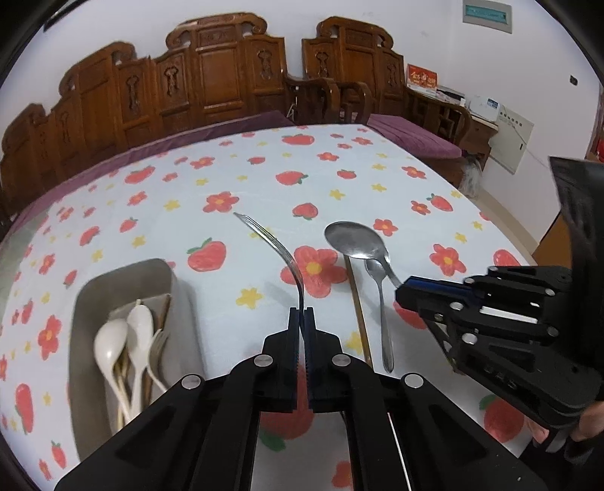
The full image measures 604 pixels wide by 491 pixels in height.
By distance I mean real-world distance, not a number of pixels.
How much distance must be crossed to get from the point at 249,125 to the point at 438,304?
3.459ft

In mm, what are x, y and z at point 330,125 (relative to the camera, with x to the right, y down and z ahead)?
(84, -383, 599)

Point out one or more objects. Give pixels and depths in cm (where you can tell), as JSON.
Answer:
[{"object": "grey rectangular metal tray", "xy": [125, 272], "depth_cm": 17.7}, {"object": "curved stainless-steel fork", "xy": [283, 255]}]

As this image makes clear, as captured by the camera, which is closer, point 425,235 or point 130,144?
point 425,235

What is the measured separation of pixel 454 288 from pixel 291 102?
1.15 metres

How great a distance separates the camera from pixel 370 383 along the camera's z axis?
0.216 feet

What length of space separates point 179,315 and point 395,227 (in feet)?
0.92

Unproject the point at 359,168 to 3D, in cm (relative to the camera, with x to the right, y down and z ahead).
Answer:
(11.2, -17.0, 41.4)

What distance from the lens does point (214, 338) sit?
0.635ft

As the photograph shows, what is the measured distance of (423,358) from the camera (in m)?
0.18

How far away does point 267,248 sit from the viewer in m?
0.27

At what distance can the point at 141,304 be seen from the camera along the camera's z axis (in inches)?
8.06

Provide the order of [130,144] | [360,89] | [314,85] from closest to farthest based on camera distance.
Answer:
[360,89] < [314,85] < [130,144]

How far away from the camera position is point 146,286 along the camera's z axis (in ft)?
0.65

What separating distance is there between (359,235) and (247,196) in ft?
0.71

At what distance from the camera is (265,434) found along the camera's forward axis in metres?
0.14

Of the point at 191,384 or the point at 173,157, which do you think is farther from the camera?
the point at 173,157

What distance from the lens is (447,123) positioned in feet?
3.10
